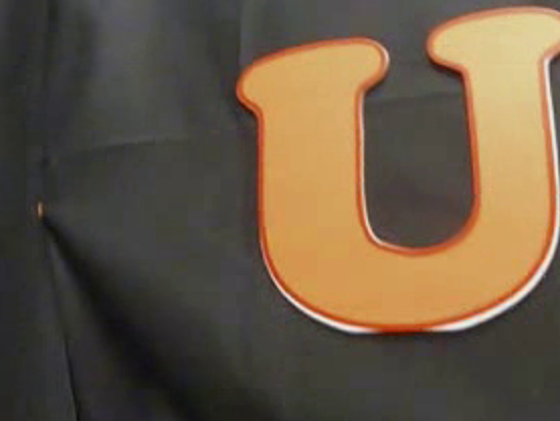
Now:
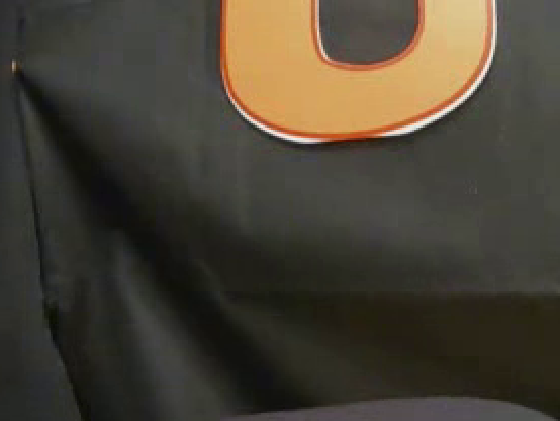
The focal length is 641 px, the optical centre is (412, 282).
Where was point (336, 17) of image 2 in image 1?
[383, 187]
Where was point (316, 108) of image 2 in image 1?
[365, 294]
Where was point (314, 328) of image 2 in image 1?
out of view
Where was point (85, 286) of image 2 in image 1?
out of view
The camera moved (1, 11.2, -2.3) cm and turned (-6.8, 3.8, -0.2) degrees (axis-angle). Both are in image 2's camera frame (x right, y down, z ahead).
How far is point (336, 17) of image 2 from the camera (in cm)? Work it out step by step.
In image 1: (383, 187)
Lens distortion: too large to triangulate
Depth by eye ≈ 48.8 cm
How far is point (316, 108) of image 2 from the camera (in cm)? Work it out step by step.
In image 1: (365, 294)
Lens distortion: too large to triangulate
Depth by eye ≈ 50.2 cm
